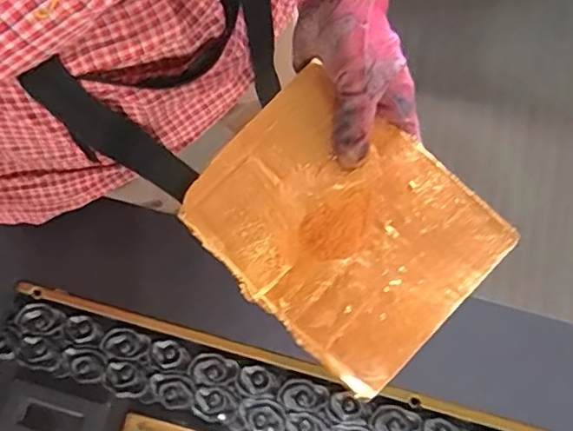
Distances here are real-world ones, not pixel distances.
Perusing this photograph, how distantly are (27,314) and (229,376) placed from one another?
8.09 inches

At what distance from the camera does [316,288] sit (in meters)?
0.357

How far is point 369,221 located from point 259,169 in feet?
0.253

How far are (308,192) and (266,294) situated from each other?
0.069 m

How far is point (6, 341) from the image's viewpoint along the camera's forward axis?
0.553 metres

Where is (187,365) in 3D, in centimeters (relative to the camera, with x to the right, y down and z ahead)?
(-9.4, 14.3, 54.7)

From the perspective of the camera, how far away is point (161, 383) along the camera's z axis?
543 mm

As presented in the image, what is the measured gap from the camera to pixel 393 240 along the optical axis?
357mm

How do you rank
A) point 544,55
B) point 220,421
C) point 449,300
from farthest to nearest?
point 544,55 > point 220,421 > point 449,300

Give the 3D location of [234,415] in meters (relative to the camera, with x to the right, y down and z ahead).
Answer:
(-0.048, 0.187, 0.537)

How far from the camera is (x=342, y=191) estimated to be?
14.40 inches

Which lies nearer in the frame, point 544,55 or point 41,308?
point 41,308

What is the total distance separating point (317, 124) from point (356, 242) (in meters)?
0.082

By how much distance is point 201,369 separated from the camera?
546mm

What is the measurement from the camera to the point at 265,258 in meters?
0.359

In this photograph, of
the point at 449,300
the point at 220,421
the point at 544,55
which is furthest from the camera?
the point at 544,55

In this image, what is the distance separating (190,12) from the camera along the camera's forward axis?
1.241ft

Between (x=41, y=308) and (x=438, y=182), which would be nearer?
(x=438, y=182)

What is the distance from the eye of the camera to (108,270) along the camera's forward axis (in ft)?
1.863

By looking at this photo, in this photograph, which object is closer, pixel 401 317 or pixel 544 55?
pixel 401 317

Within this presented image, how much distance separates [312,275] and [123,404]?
0.288m

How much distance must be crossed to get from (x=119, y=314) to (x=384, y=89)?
34.7 centimetres

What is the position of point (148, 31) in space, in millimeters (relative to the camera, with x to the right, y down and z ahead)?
(-86, -115, 359)
